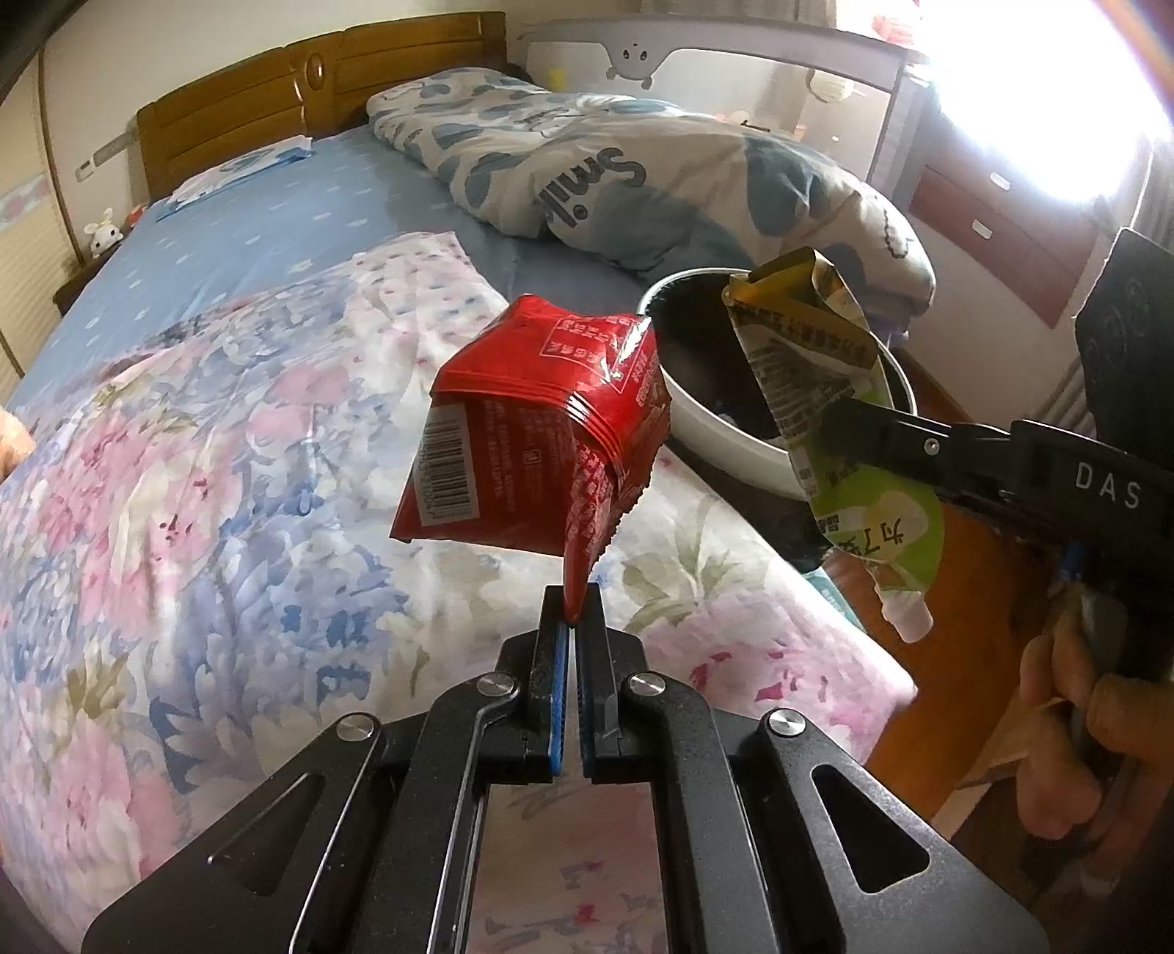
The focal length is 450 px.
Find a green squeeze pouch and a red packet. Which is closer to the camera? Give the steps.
Green squeeze pouch: pixel (813, 352), depth ~ 12.0 cm
Red packet: pixel (548, 415), depth ~ 9.4 cm
Depths: 9.4 < 12.0
Closer: red packet
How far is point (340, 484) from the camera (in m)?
0.20
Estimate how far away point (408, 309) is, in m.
0.30
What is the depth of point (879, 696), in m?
0.14
